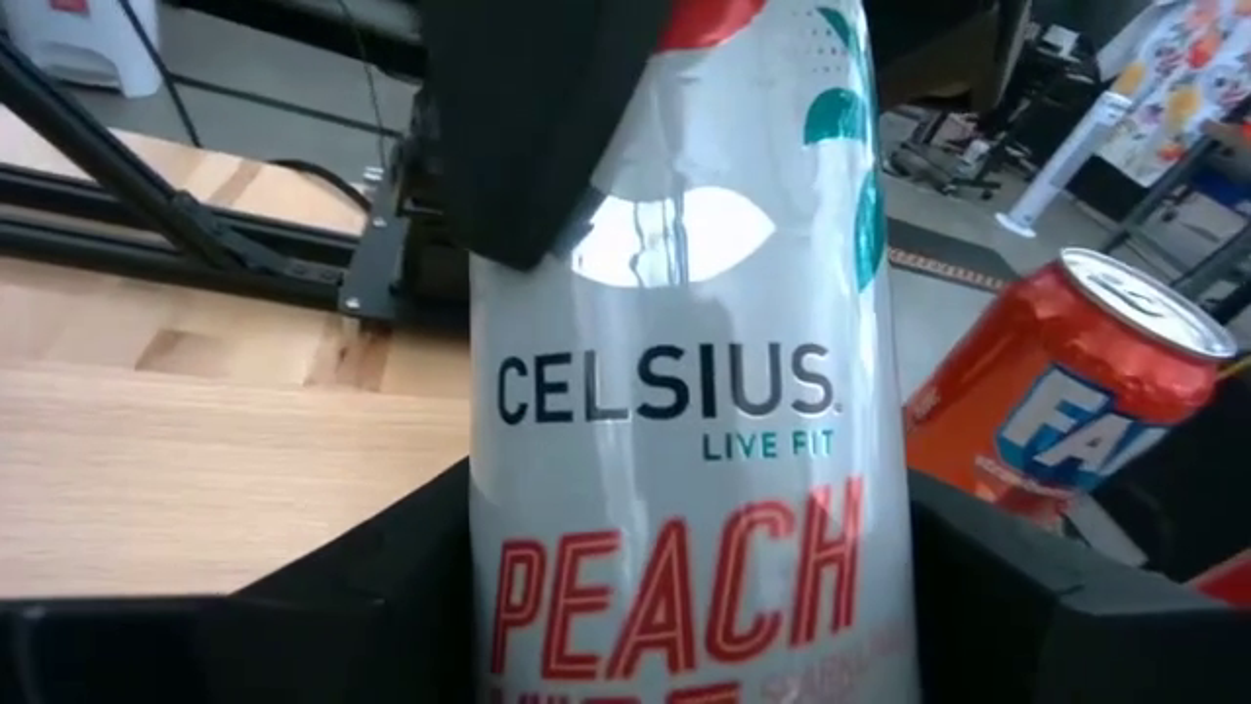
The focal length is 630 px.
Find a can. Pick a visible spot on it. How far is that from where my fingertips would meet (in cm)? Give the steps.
Where the fingertips would meet: at (680, 462), depth ≈ 10.9 cm
Can: at (692, 544), depth ≈ 6.4 cm
Forward = object depth − fingertip depth = 6.4 − 10.9 = -4.5 cm
Right of the fingertips ≈ -0.3 cm
Down from the fingertips ≈ 0.1 cm
Distance = √(forward² + right² + down²) = √((-4.5)² + (-0.3)² + 0.1²) = 4.5 cm
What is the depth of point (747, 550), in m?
0.065
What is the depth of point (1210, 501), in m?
1.697
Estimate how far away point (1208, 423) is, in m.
1.744
